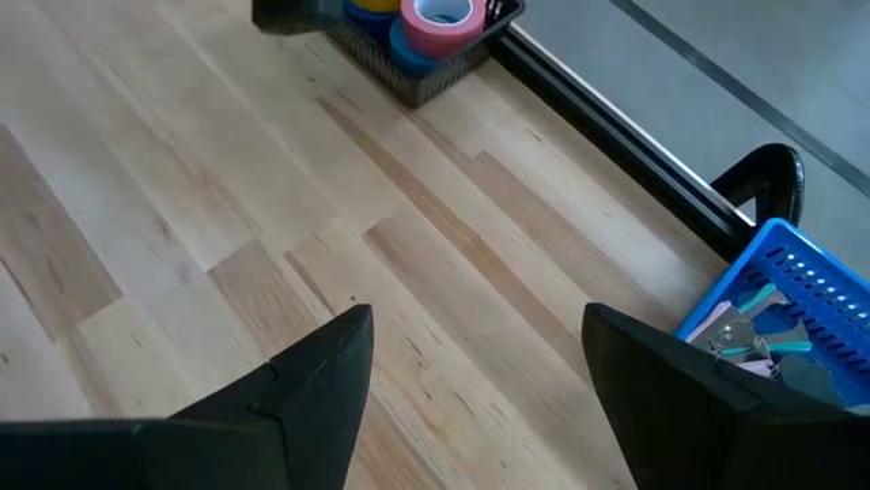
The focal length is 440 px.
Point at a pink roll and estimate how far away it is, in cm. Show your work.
Pixel: (442, 22)
Edge pixels: (403, 29), (481, 29)
Size in the image = 481 - 403 = 78 px
Real size ≈ 5.6 cm
Distance from the camera = focal length × real size / size in the image = 440 × 5.6 / 78 = 31.6 cm
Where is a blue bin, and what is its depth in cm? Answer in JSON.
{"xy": [780, 259], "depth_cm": 27.1}
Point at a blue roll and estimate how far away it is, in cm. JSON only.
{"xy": [415, 66], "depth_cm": 32.6}
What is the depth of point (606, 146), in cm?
33.6
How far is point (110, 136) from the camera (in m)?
0.310
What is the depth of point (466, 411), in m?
0.261
